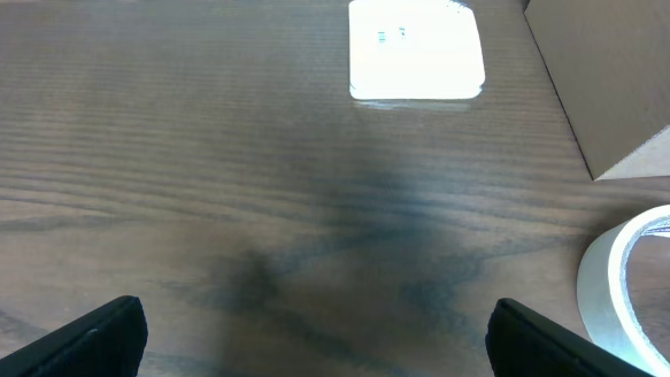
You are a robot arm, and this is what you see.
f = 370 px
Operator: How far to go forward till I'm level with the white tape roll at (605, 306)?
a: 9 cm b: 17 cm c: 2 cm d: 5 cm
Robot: d
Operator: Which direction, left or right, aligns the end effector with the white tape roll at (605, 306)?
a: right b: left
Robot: a
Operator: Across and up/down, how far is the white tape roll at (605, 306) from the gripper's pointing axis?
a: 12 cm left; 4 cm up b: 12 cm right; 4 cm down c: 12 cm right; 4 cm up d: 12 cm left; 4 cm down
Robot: b
